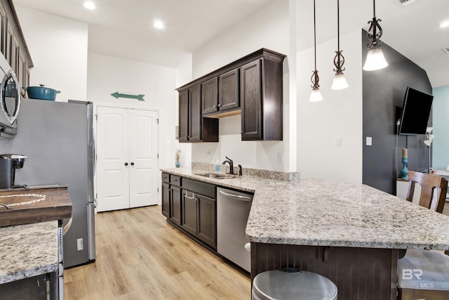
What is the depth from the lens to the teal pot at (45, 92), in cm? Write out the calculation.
Edges: (24, 88), (60, 91)
Real size across the view ≈ 36.4 cm
Apparent size = √((60 − 24)² + (91 − 88)²) = 36 px
Focal length ≈ 240 px
Depth = focal length × real size / apparent size = 240 × 36.4 / 36 = 242.7 cm
